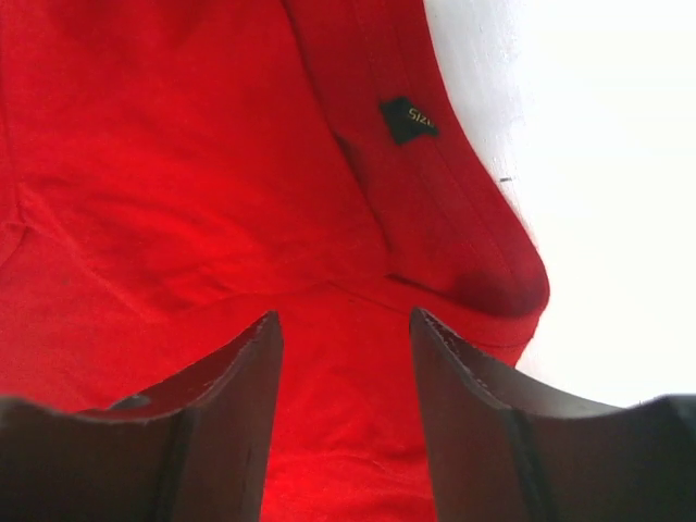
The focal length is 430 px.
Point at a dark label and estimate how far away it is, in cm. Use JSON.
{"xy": [409, 120], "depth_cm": 14.5}
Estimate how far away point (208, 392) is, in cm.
8.0
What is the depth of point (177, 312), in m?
0.229
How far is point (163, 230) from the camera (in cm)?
20.1
